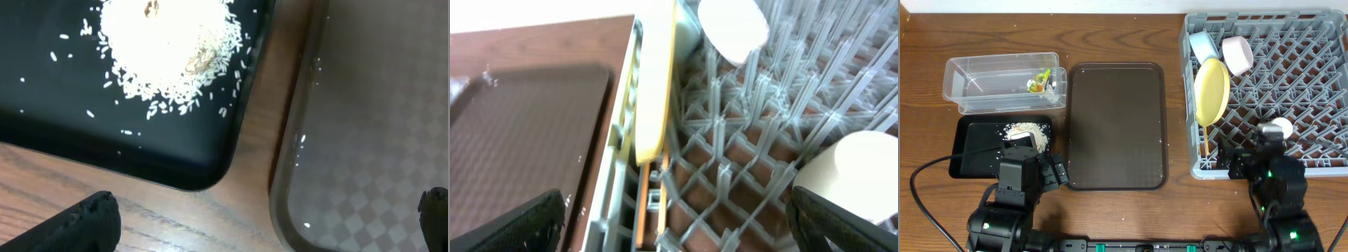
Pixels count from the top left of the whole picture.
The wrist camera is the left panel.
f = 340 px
Operator: how far forward along the tool axis is the black tray at [6, 58] relative to the finger tips
Robot: 17.0 cm
Operator: Relative to the TCP, is the black tray at [6, 58] off to the right?
Robot: No
